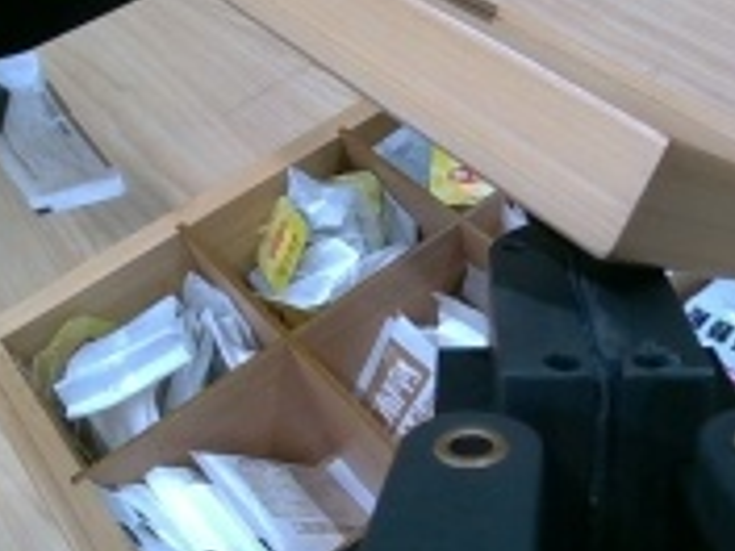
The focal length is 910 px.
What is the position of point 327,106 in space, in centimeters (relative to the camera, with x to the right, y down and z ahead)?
(-2.0, -9.0, 48.3)

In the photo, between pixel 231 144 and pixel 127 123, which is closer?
pixel 231 144

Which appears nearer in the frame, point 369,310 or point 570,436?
point 570,436

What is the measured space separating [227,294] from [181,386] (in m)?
0.038

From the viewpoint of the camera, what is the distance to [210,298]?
0.319 meters

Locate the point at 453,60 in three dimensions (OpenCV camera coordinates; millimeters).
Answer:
(9, -21, 88)

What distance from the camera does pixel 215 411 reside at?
0.281m

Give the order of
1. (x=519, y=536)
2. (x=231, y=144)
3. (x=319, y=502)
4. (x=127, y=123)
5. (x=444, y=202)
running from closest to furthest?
(x=519, y=536)
(x=319, y=502)
(x=444, y=202)
(x=231, y=144)
(x=127, y=123)

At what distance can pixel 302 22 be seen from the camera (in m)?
0.107

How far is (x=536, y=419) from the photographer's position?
0.077 m

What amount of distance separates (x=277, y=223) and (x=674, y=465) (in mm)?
263

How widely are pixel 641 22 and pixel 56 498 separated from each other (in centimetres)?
37.9

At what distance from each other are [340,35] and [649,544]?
0.062 meters

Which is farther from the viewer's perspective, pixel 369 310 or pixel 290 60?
pixel 290 60

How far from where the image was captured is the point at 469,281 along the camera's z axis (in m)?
0.313

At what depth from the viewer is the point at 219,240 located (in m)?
0.335

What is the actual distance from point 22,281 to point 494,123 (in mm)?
390

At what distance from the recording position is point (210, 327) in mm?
310

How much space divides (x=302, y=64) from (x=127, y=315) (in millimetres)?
232

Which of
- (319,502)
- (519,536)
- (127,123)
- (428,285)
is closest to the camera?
(519,536)

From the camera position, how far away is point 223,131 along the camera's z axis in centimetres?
48.4

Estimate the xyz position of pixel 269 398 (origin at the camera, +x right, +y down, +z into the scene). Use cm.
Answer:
(-2.9, 3.8, 28.8)

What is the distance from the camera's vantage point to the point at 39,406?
0.285m
